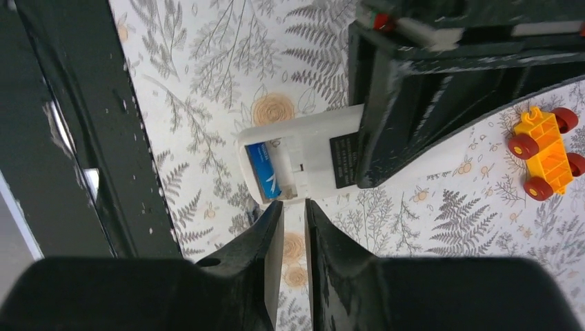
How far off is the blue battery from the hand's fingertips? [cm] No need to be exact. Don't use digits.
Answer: four centimetres
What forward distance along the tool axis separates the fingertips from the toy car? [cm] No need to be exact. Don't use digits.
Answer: thirteen centimetres
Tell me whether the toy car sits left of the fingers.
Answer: no
